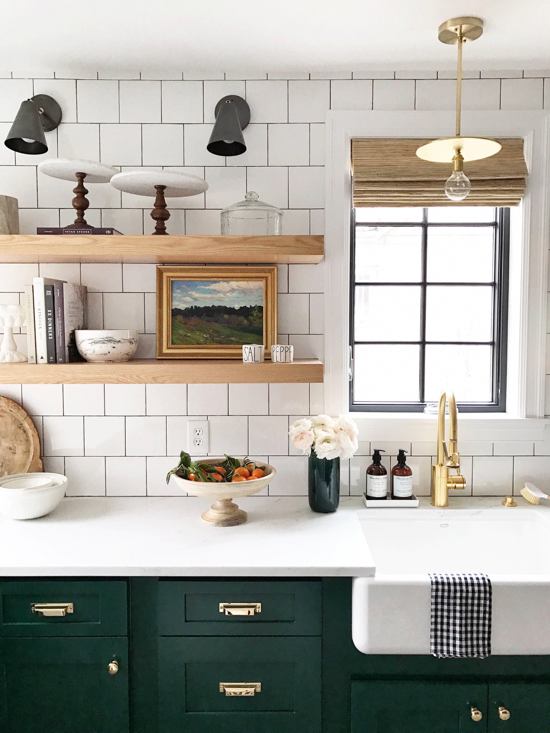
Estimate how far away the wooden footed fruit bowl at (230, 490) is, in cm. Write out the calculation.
Endpoints: (177, 484), (275, 470)
Actual span ≈ 31.9 cm
Span in pixels = √((275 − 177)² + (484 − 470)²) = 99 px
Focal length ≈ 530 px
Distance from the camera = focal length × actual span ÷ span in pixels = 530 × 31.9 ÷ 99 = 170.8 cm
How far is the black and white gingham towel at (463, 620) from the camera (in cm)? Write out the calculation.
Endpoints: (460, 573), (460, 657)
Actual span ≈ 21.9 cm
Span in pixels = 657 − 573 = 84 px
Distance from the camera = focal length × actual span ÷ span in pixels = 530 × 21.9 ÷ 84 = 138.2 cm
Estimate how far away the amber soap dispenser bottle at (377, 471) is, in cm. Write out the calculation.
Endpoints: (376, 449), (376, 499)
Actual span ≈ 17.9 cm
Span in pixels = 499 − 449 = 50 px
Distance from the camera = focal length × actual span ÷ span in pixels = 530 × 17.9 ÷ 50 = 189.7 cm
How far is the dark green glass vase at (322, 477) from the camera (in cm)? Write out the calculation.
Endpoints: (325, 457), (324, 512)
Actual span ≈ 19.0 cm
Span in pixels = √((325 − 324)² + (512 − 457)²) = 55 px
Distance from the camera = focal length × actual span ÷ span in pixels = 530 × 19.0 ÷ 55 = 183.1 cm
